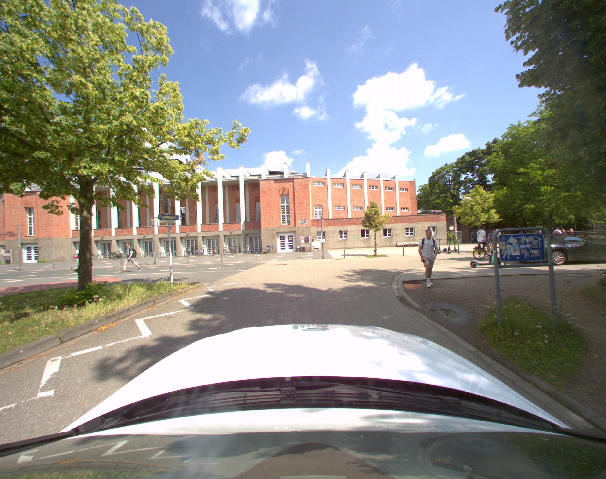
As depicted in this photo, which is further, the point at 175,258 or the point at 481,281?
the point at 175,258

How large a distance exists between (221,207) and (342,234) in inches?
647

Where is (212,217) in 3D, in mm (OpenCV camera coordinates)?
(-13675, -2934, 32600)

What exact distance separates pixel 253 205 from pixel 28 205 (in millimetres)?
27939

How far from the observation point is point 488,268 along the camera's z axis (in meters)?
9.32

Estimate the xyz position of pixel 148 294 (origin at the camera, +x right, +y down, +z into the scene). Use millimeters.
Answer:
(-4058, 1428, 5793)

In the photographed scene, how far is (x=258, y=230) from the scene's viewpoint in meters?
29.9

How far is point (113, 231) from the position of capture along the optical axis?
3039cm

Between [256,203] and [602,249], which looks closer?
[602,249]

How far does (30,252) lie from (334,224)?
128ft

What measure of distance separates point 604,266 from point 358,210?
30.6m

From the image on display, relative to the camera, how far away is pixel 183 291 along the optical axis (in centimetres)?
665

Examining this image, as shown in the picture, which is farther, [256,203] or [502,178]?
[502,178]

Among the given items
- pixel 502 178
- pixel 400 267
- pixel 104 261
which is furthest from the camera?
pixel 502 178

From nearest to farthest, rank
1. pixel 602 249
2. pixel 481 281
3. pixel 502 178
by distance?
pixel 602 249 → pixel 481 281 → pixel 502 178

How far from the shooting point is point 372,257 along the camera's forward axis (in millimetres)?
18610

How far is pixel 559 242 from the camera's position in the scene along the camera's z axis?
31.6 feet

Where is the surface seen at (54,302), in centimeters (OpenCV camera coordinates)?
(-629, 158, 564)

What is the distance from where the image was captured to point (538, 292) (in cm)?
552

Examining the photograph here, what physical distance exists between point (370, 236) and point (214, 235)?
2066cm

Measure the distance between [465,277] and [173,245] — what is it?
33281 millimetres

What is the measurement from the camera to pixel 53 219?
28780 millimetres

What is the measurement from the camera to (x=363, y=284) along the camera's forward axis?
24.3 ft
